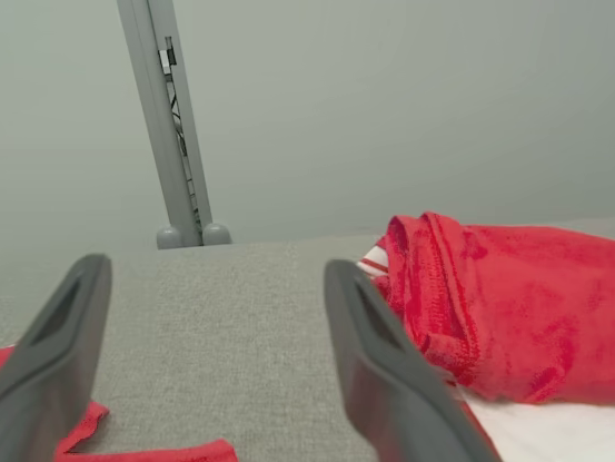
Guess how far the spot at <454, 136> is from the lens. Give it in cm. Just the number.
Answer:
70.7
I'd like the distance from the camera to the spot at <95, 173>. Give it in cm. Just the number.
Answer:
74.5
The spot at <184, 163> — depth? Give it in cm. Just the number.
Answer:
74.5
